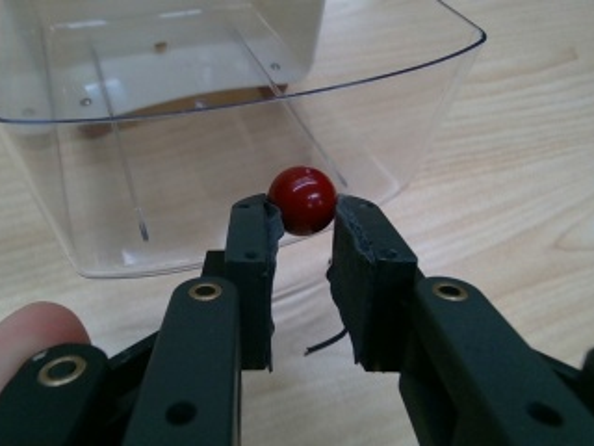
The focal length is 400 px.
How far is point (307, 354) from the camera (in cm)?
13.9
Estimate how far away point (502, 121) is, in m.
0.227
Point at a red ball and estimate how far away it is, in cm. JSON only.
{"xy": [301, 194], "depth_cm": 10.6}
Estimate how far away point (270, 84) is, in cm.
23.3
